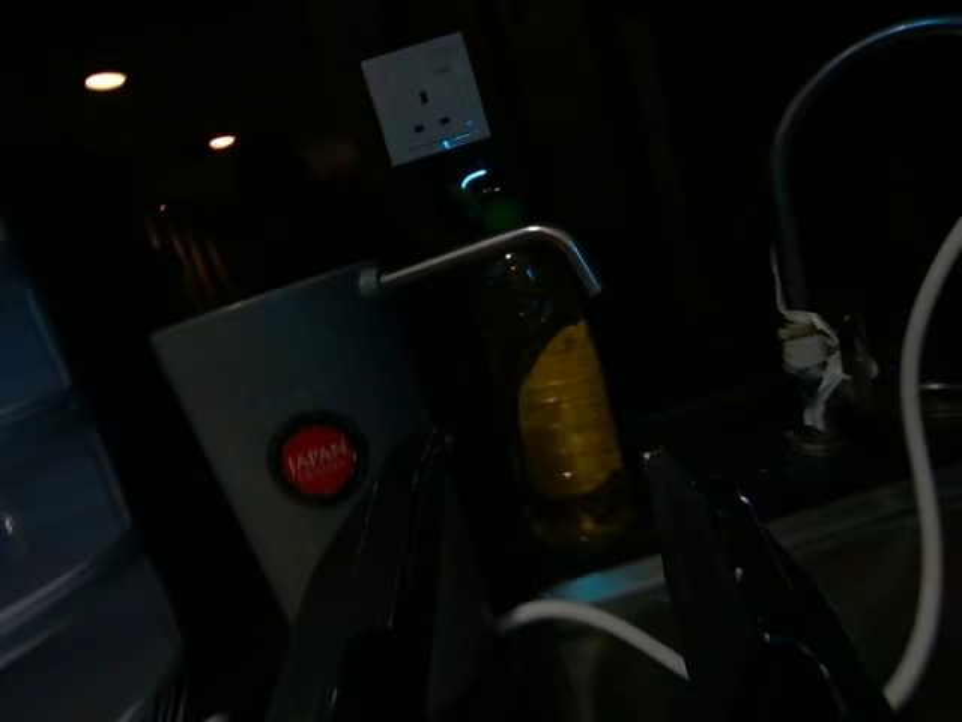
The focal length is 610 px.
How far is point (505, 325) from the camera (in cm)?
46.3
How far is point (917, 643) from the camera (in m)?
0.38
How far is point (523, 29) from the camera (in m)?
0.45
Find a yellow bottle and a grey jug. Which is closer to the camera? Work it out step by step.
Yellow bottle: at (559, 415), depth ~ 45.2 cm
Grey jug: at (284, 436), depth ~ 30.8 cm
Comparison: 30.8 < 45.2
Closer to the camera: grey jug
